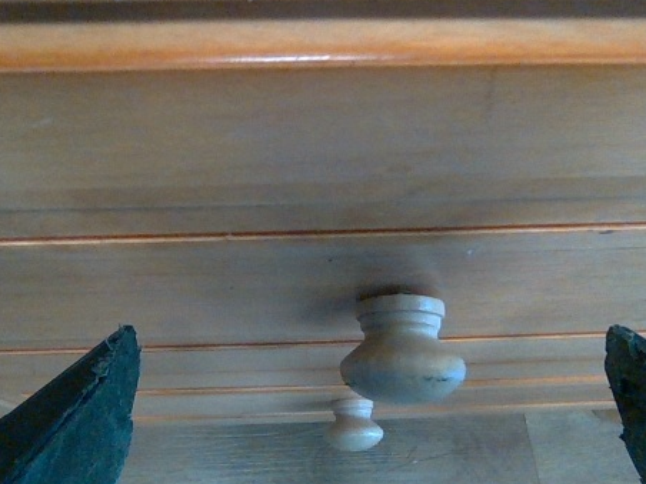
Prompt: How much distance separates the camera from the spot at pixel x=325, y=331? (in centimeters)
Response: Maybe 14.1cm.

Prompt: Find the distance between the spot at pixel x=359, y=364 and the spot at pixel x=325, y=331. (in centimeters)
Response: Around 2.9cm, point to point.

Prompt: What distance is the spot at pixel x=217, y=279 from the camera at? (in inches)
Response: 4.1in from the camera.

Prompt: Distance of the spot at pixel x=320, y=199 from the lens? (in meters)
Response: About 0.077m from the camera.

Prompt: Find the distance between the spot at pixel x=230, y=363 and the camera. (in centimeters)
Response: It's roughly 16.9cm from the lens.

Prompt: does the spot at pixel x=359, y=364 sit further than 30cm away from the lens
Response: No

